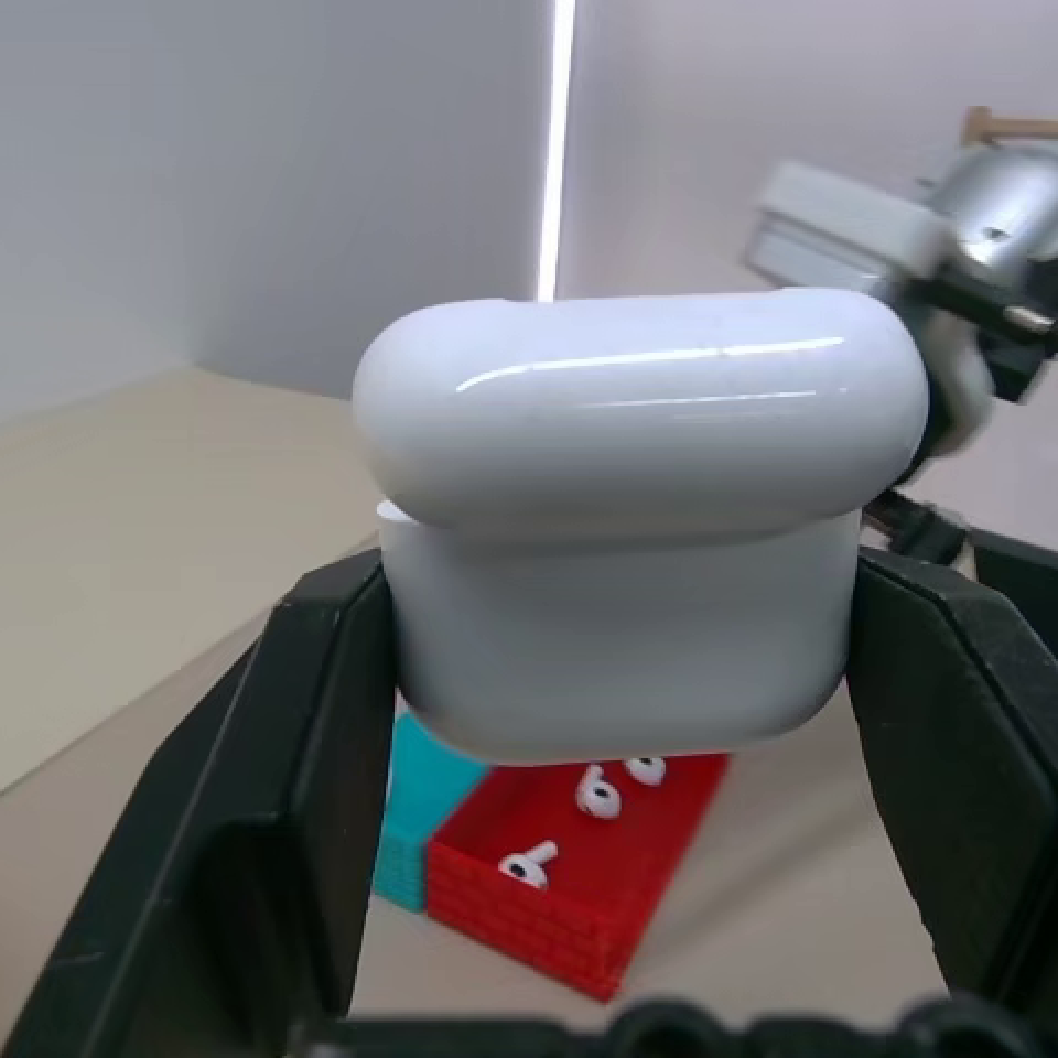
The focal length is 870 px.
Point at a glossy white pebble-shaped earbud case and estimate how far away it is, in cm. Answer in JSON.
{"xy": [629, 483], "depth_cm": 7.5}
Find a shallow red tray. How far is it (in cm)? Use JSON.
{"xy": [574, 931], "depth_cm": 27.1}
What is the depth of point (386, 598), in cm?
9.2
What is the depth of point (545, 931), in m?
0.277
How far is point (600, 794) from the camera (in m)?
0.355
